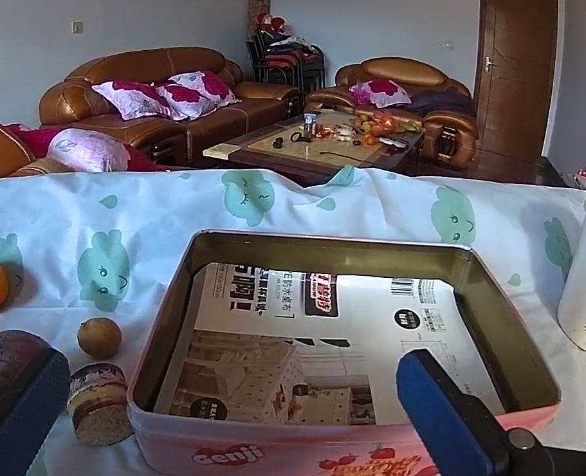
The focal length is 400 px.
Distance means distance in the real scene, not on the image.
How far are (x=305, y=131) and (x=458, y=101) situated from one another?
2.11m

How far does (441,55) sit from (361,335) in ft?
14.20

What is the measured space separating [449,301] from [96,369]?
0.25 meters

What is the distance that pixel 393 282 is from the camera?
294 mm

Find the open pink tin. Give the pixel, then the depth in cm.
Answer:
(347,354), 23.6 cm

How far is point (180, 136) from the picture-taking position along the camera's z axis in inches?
86.00

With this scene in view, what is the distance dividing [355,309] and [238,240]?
0.09m

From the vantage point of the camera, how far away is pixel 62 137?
47.06 inches

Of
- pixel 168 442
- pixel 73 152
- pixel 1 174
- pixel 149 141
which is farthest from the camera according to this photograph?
pixel 149 141

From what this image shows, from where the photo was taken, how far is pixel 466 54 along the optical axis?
364.3 cm

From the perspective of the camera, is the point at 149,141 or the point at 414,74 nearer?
the point at 149,141

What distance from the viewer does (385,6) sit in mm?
3705

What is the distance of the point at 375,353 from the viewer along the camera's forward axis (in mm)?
237

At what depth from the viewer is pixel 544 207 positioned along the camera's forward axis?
0.34 meters

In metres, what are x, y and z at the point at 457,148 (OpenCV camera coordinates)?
(1.411, -0.746, 3.100)

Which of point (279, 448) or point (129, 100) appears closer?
point (279, 448)

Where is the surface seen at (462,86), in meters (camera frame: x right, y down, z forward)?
(1.739, -1.485, 3.504)

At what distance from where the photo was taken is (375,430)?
144mm
